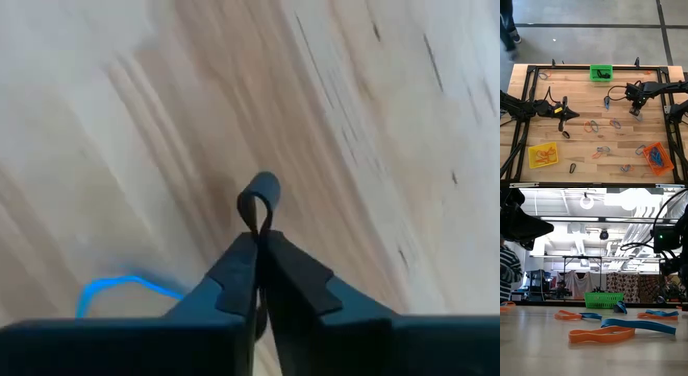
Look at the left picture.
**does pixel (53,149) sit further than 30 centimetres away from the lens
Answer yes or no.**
no

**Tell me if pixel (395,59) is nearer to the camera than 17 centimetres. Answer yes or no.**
yes

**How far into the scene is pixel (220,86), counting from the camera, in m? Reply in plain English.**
The estimated depth of pixel (220,86) from the camera is 0.112 metres.

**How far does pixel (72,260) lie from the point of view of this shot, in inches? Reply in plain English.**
In camera coordinates, pixel (72,260) has a depth of 5.0 inches.

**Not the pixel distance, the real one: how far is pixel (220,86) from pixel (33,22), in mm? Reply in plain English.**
Pixel (220,86) and pixel (33,22) sit about 64 millimetres from each other.

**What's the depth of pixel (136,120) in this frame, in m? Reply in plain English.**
Pixel (136,120) appears at a camera distance of 0.114 metres.

